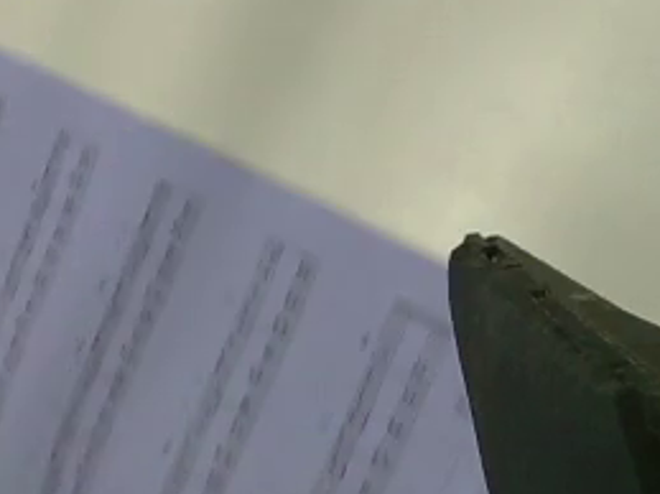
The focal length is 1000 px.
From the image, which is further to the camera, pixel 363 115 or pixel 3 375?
pixel 3 375

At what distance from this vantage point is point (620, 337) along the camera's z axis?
0.350 feet

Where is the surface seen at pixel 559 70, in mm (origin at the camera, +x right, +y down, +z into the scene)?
(73, -57, 324)

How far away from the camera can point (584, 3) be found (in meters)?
0.319

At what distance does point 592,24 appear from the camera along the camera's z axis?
31.9 cm

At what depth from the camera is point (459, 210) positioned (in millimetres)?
341

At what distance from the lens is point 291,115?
35.9 cm

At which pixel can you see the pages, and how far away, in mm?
(166,459), 393 mm

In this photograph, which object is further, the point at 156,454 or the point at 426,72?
the point at 156,454

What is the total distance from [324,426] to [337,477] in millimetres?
18

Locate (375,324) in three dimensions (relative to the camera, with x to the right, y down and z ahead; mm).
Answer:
(15, 26, 356)

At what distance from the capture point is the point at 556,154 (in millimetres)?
328

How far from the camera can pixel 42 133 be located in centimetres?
40.0

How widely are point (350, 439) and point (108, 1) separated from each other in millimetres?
190

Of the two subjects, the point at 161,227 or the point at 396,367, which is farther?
the point at 161,227

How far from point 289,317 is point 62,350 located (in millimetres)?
103

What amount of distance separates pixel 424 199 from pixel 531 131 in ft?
0.139

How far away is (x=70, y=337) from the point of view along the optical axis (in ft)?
1.325
